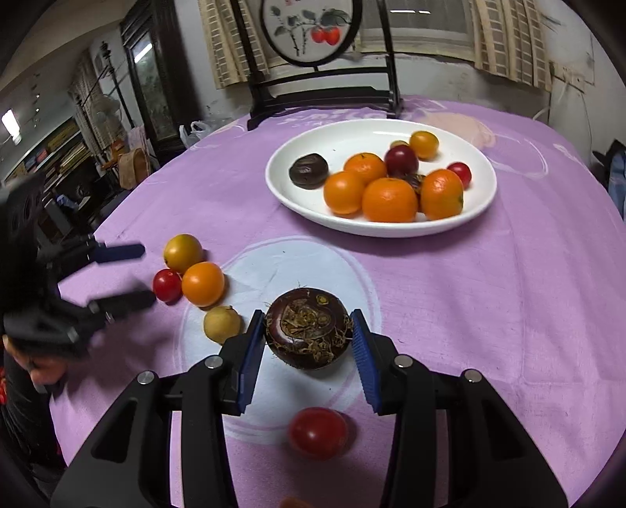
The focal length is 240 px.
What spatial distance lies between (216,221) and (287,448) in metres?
0.236

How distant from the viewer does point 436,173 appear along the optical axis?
16.0cm

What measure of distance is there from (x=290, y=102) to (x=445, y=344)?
583 mm

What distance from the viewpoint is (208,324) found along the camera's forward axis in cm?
14.4

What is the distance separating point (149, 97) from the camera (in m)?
1.153

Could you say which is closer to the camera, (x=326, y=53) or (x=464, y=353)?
(x=464, y=353)

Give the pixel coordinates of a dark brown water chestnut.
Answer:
[307, 328]

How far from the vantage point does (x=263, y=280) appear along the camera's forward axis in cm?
18.9

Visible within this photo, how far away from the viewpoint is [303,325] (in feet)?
0.347

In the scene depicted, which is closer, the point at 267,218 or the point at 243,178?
the point at 267,218

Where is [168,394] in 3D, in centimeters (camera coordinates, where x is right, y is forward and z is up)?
(-4.7, 6.0, -4.7)

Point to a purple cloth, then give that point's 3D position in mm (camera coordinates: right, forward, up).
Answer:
(489, 313), at (120, 125, -39)

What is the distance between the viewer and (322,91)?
454 mm

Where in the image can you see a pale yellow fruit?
(222, 323)

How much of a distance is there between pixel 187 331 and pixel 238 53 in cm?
128.8

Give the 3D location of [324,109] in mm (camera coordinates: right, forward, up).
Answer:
(33, 486, 340)

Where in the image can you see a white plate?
[313,211]

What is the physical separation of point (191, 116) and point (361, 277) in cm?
166.1

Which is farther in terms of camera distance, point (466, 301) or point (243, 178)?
point (243, 178)

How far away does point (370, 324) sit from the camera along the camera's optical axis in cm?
14.6

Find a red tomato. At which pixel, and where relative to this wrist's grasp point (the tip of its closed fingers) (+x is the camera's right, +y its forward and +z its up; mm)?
[319,432], offset (3, -42, -44)

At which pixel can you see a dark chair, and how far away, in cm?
(321, 90), 45.4 cm

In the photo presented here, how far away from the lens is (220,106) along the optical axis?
1.270m
